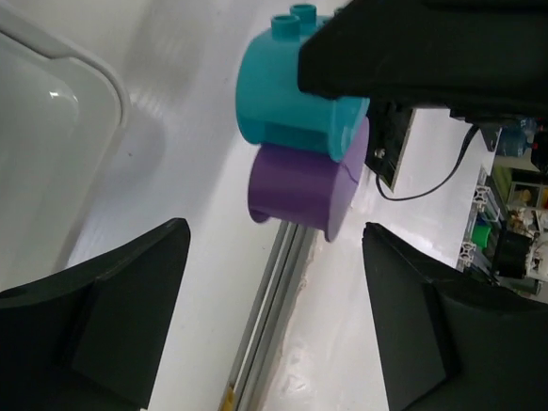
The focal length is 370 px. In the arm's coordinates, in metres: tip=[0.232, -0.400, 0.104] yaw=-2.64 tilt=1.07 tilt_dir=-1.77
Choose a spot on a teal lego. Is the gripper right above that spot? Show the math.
Teal lego: at (280, 115)
Spot straight below the gripper: (155, 201)
Error right in the image ≈ -0.022 m (as if seen from straight overhead; perspective puts the point's pixel right of the landing spot)
Error up in the image ≈ 0.044 m
Image right, in the arm's axes = (cos(yaw), sin(yaw)) = (cos(-2.64), sin(-2.64)) = (-0.877, -0.481)
Image up, in the arm's axes = (-sin(yaw), cos(yaw)) = (0.481, -0.877)
Move = error right × image right + error up × image up = -0.022 × (-0.877, -0.481) + 0.044 × (0.481, -0.877) = (0.040, -0.028) m
New position = tip + move = (0.232, -0.400) + (0.040, -0.028) = (0.272, -0.428) m
Length of the move = √(0.040² + (-0.028)²) = 0.049 m
Lined up (within 0.02 m)? 0.049 ≥ 0.02, so no
